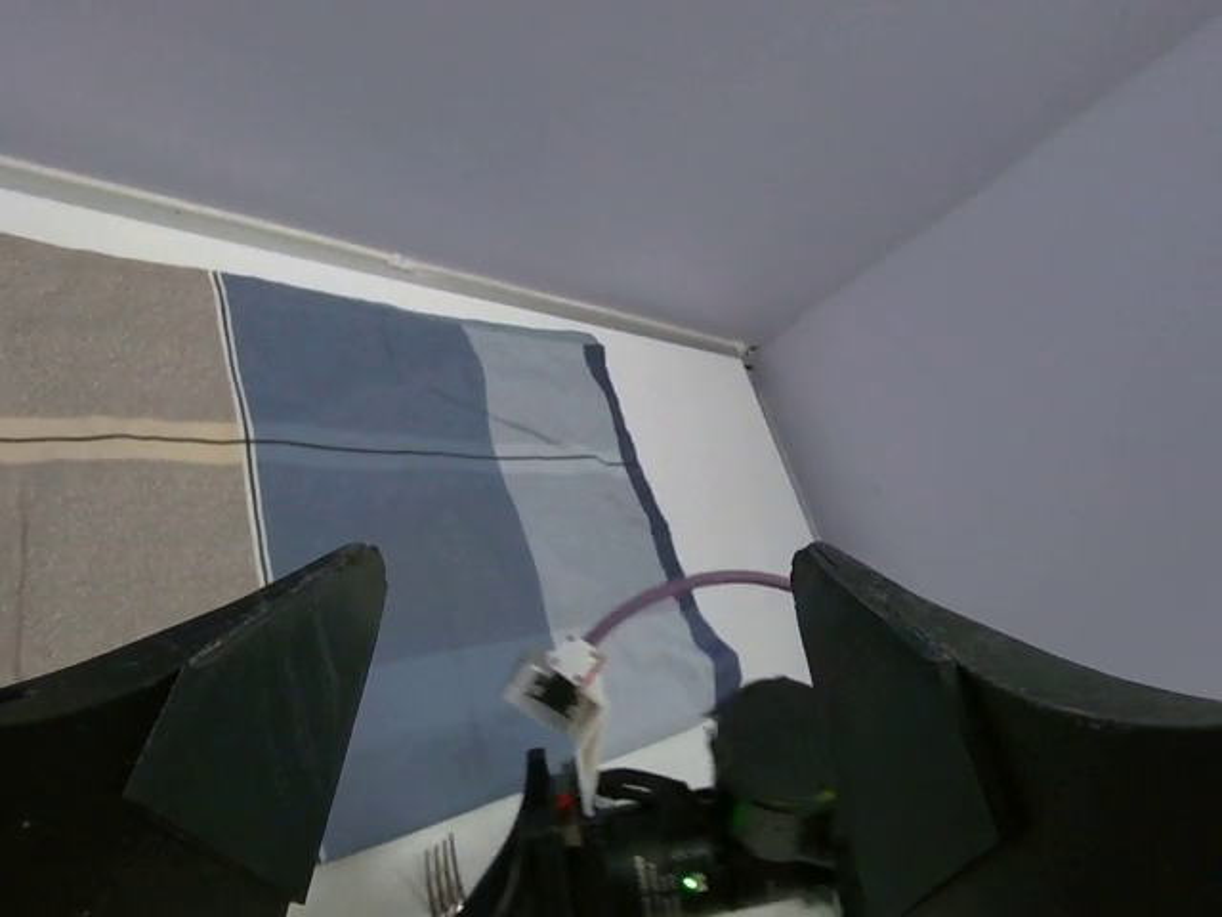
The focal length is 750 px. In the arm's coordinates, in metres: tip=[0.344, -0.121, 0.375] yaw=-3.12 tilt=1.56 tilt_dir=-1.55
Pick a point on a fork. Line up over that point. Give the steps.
Fork: at (443, 879)
Going straight down, the gripper lands at: (162, 850)
Error right in the image ≈ 0.160 m
Error up in the image ≈ 0.005 m (measured parallel to the ground, though from here the point appears below the landing spot)
Image right, in the arm's axes = (cos(yaw), sin(yaw)) = (cos(-3.12), sin(-3.12)) = (-1.000, -0.022)
Image up, in the arm's axes = (-sin(yaw), cos(yaw)) = (0.022, -1.000)
Move = error right · image right + error up · image up = 0.160 · (-1.000, -0.022) + 0.005 · (0.022, -1.000) = (-0.160, -0.009) m
Target = tip + move = (0.344, -0.121) + (-0.160, -0.009) = (0.184, -0.130) m
Length of the move = √((-0.160)² + (-0.009)²) = 0.160 m
Lined up before the move (within 0.02 m)? 0.160 ≥ 0.02, so no
